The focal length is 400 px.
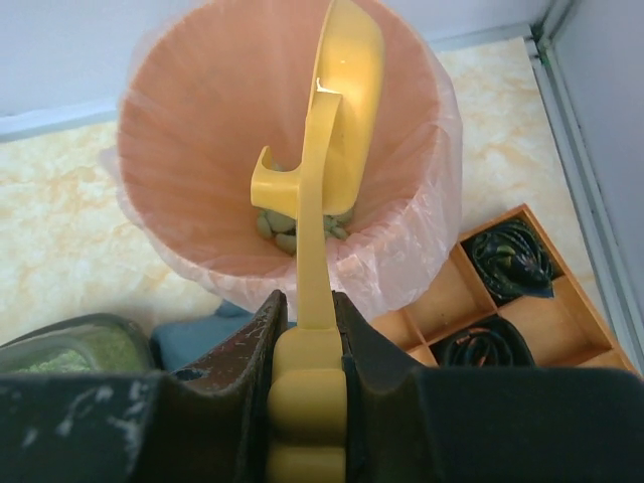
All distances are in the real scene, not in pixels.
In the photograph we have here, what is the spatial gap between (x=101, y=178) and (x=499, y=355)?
567 mm

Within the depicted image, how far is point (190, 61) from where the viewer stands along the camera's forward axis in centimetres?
32.2

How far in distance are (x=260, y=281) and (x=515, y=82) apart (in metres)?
0.466

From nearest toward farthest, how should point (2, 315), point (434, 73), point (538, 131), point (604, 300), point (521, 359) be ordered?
point (434, 73) → point (521, 359) → point (604, 300) → point (538, 131) → point (2, 315)

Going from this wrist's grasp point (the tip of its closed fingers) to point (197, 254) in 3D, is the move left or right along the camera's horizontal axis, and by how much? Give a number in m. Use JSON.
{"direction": "left", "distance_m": 0.083}

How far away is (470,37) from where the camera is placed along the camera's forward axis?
0.544 meters

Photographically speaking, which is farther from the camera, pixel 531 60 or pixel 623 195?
pixel 531 60

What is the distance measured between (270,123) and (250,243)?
0.413ft

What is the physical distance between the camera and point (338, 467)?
0.247 ft

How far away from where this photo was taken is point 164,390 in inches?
1.50

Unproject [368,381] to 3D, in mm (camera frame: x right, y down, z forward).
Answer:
(8, 23, 67)

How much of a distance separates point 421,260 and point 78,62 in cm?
52.7

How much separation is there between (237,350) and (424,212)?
0.602ft

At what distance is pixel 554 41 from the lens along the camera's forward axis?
53.6 centimetres

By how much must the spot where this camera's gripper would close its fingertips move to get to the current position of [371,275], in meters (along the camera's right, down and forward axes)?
(0.034, -0.001, 0.094)

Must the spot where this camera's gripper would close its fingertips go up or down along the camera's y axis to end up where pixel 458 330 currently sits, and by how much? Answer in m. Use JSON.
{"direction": "down", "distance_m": 0.069}

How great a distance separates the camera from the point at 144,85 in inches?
11.79

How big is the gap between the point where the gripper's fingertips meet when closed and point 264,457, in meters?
0.070

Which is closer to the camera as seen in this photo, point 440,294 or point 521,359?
point 521,359

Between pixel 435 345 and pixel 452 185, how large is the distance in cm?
21.8

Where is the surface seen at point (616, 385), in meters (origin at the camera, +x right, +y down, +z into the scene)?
(0.026, 0.012, 0.034)

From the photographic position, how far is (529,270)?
390 mm

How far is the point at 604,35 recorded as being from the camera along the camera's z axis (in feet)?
1.477

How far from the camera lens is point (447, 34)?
1.790ft

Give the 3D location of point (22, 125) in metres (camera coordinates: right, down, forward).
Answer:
(-0.461, -0.184, 0.600)

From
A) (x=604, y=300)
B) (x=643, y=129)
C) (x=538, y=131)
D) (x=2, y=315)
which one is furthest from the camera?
(x=2, y=315)
